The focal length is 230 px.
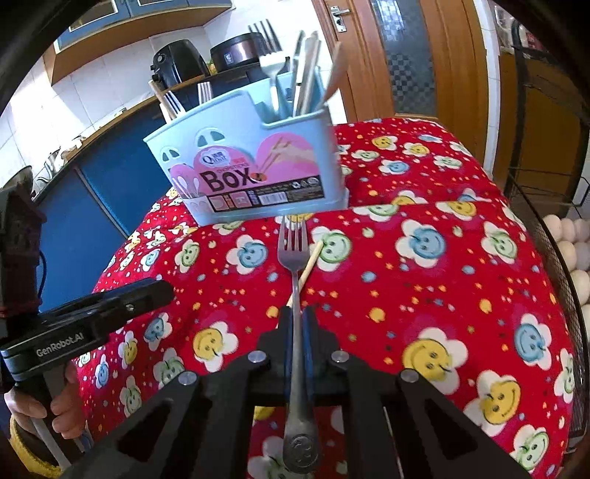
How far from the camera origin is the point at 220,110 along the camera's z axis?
0.469 feet

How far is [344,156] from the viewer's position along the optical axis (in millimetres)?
294

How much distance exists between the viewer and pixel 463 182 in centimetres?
19.0

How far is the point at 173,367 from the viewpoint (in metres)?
0.14

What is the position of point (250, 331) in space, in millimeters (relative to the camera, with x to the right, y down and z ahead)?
(-32, 54, 152)

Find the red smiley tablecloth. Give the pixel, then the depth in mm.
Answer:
[424, 280], 134 mm

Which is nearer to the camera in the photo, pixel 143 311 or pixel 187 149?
pixel 143 311

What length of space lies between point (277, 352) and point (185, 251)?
0.617ft

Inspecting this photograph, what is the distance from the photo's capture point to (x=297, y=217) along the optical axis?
20.3 centimetres

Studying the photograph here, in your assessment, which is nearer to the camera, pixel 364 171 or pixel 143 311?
pixel 143 311

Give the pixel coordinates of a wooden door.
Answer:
[406, 59]

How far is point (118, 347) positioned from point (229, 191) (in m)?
0.21

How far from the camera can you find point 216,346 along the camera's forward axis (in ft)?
0.49

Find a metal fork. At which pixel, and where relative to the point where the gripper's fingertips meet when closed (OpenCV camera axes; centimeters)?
(293, 254), offset (-0.3, -3.7, 4.4)

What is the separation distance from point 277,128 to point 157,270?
203 millimetres

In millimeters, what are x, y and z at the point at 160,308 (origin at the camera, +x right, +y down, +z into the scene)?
(-136, 53, 194)

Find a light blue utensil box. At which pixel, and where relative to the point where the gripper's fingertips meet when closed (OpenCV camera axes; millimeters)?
[251, 177], offset (-41, -106, 61)

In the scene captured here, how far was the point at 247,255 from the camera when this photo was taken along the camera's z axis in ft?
0.66

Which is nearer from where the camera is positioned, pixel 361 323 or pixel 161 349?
pixel 361 323

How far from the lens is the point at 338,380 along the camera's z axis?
71 millimetres

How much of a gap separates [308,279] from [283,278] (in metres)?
0.02

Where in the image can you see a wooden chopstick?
(308,265)
